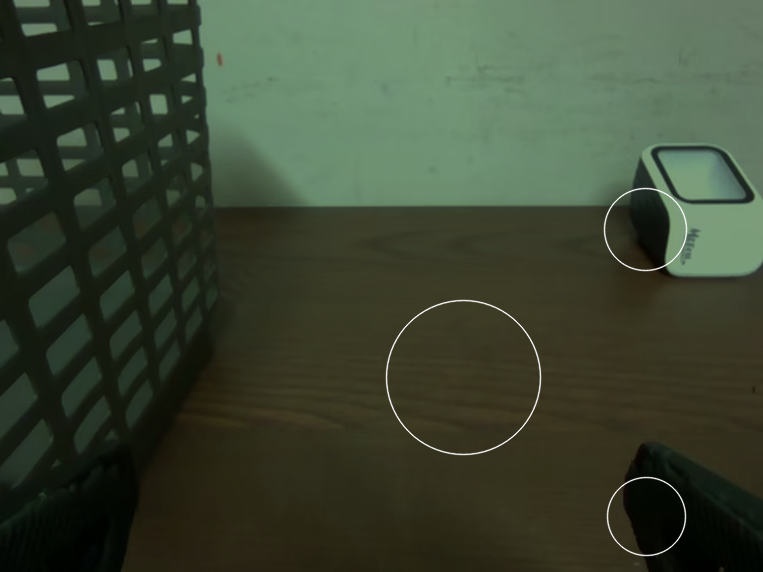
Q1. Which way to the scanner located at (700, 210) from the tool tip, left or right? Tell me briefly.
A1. I'd say right.

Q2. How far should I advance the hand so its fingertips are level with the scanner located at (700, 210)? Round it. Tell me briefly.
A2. Something like 35 centimeters.

